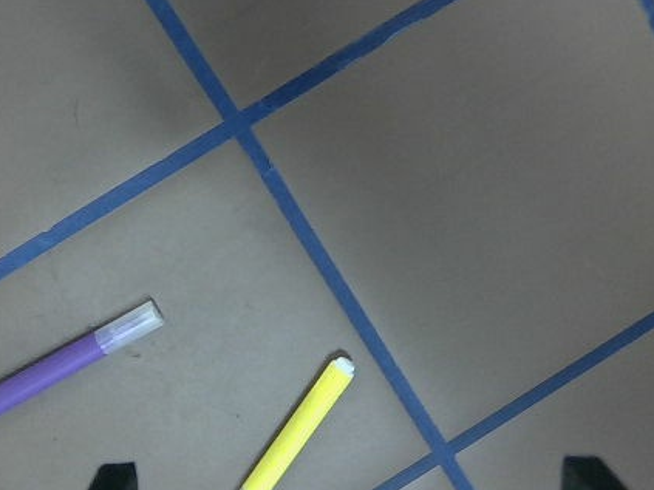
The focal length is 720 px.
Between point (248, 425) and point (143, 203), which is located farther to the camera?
point (248, 425)

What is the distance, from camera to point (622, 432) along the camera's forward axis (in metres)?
0.474

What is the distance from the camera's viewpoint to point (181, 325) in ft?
1.348

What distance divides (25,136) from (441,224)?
0.239 m

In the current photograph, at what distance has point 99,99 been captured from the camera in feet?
1.245

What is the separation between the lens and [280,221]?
410mm

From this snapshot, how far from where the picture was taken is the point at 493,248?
43.5cm

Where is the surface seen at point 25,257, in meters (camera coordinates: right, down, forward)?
(-0.166, 0.007, 0.388)

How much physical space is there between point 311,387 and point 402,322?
6.7 cm

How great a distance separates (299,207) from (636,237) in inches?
8.24

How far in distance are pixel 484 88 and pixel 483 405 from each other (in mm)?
193

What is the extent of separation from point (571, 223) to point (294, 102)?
18.3cm

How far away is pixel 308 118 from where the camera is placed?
40.1cm

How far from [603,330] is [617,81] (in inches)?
6.00

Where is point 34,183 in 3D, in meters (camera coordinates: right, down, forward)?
(-0.159, -0.034, 0.381)

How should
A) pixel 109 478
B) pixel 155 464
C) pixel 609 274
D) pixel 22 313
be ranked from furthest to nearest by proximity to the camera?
pixel 609 274, pixel 155 464, pixel 22 313, pixel 109 478

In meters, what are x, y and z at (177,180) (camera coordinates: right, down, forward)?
(-0.084, -0.036, 0.395)

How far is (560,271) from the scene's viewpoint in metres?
0.445

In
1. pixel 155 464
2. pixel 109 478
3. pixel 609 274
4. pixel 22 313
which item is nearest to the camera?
pixel 109 478

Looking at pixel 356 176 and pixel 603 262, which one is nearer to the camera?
pixel 356 176

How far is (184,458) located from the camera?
42.6cm

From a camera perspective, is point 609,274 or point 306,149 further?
point 609,274

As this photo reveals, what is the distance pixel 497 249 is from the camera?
435 mm
